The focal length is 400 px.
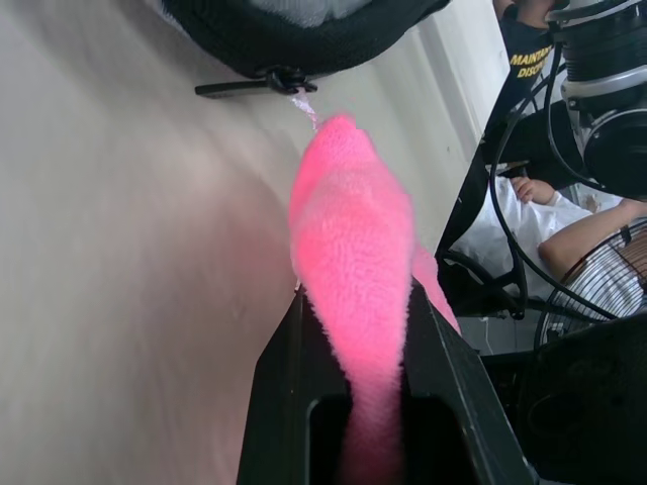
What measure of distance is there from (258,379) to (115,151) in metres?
0.079

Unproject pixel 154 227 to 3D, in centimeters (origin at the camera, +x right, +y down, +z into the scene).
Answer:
(-4.8, -0.4, 11.1)

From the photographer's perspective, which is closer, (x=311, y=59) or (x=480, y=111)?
(x=311, y=59)

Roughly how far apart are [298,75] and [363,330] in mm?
94

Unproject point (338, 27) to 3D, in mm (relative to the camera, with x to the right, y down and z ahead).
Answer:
(4, -64, 119)

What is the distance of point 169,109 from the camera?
0.118m

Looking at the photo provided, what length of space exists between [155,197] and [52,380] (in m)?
0.052

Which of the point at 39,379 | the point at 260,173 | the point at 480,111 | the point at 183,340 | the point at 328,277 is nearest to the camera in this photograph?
the point at 328,277

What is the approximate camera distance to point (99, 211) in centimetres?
10.0

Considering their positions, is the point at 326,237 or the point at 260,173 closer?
the point at 326,237

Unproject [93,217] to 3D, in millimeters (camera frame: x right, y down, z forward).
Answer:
(-58, -6, 99)

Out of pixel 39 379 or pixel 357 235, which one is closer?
pixel 357 235

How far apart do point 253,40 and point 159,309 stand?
0.077m

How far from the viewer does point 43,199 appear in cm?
9.1

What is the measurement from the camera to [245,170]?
5.54 inches

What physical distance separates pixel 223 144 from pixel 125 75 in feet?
0.119

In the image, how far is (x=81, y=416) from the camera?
8.9 cm

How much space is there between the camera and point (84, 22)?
9.9 cm

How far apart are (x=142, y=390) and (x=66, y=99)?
7.4cm

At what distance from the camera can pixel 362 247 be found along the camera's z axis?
6.4 centimetres

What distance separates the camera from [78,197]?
97 mm

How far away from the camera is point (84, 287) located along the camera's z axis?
94 mm

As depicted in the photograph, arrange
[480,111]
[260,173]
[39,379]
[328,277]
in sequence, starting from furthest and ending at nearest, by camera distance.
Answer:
1. [480,111]
2. [260,173]
3. [39,379]
4. [328,277]
